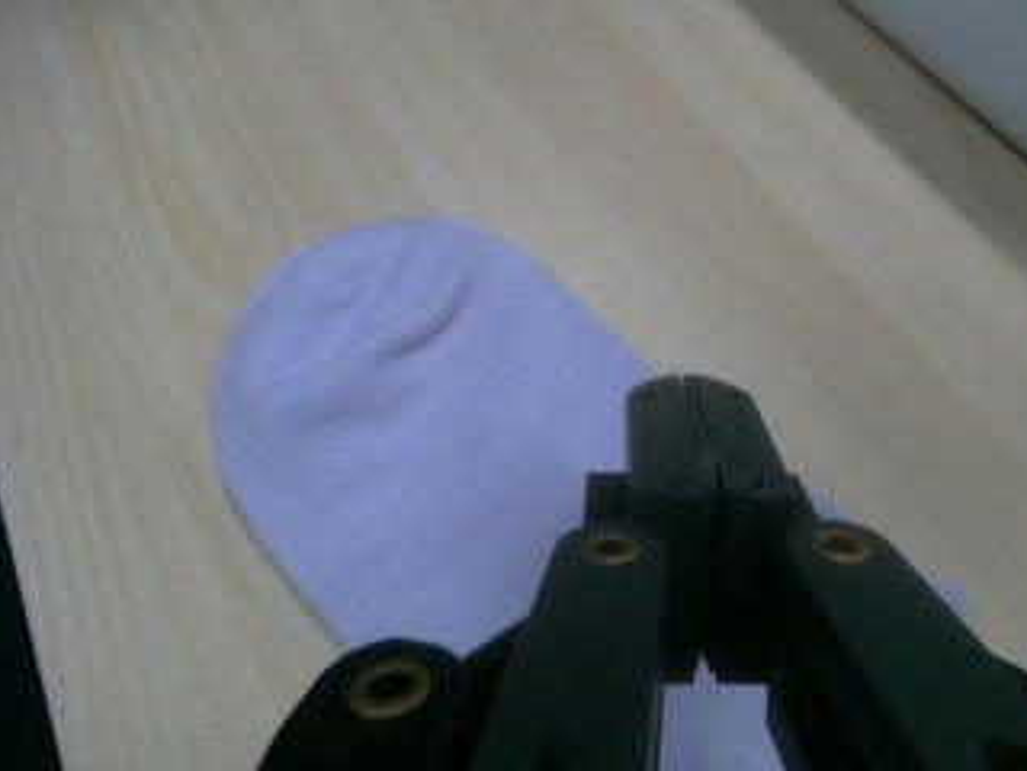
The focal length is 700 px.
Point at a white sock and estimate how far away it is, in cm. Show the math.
Pixel: (405, 435)
Edges: (282, 570), (546, 277)
Size in pixels = √((546 − 282)² + (570 − 277)²) = 394 px
Actual size ≈ 8.7 cm
Distance from the camera = focal length × actual size ÷ size in pixels = 700 × 8.7 ÷ 394 = 15.5 cm
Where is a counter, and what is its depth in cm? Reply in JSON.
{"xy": [181, 133], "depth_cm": 19.2}
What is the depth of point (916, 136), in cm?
20.4
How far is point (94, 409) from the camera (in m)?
0.152
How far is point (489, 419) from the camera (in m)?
0.155
